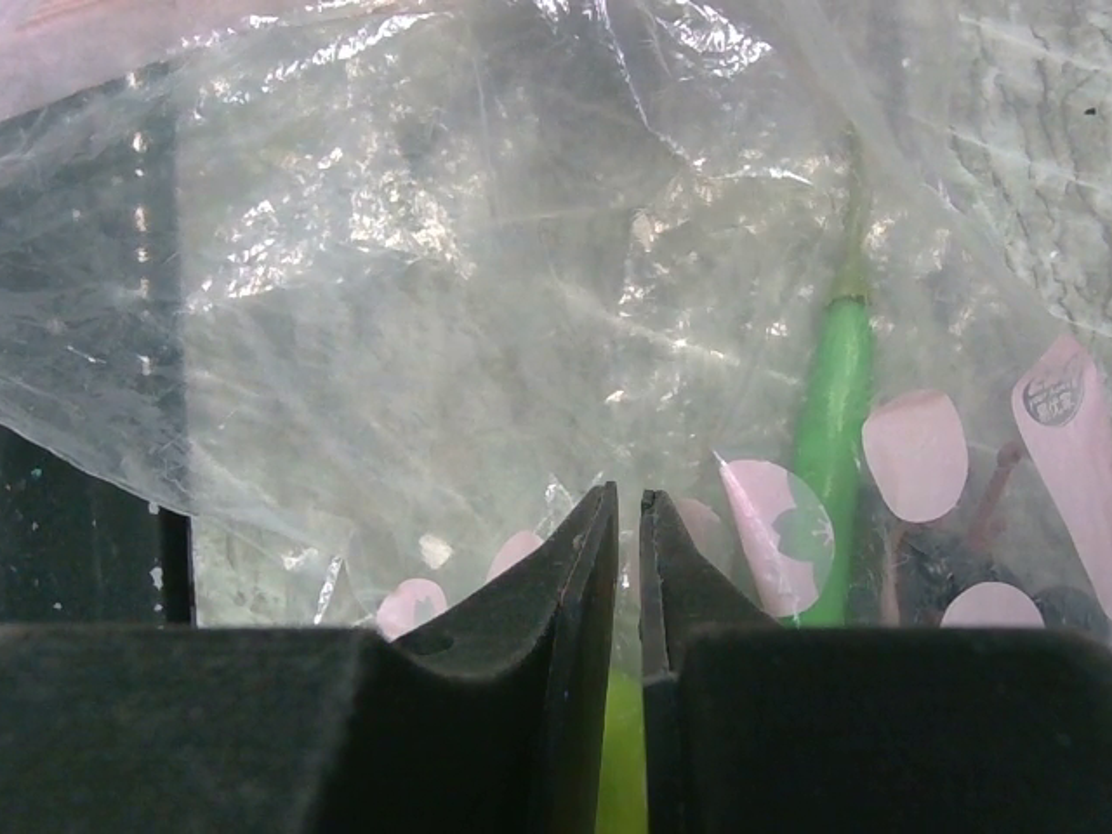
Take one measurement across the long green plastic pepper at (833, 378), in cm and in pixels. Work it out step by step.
Physical size ≈ 1.6 cm
Edges: (810, 376), (871, 383)
Apparent size = sqrt((871 - 810)^2 + (383 - 376)^2) = 61 px
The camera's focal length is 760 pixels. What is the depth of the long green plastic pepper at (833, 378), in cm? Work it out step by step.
Depth = focal length * physical size / apparent size = 760 * 1.6 / 61 = 19.9 cm
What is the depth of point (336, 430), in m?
0.21
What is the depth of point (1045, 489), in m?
0.16
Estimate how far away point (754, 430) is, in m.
0.20
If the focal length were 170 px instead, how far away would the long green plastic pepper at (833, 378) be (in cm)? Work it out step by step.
Depth = focal length * physical size / apparent size = 170 * 1.6 / 61 = 4.5 cm
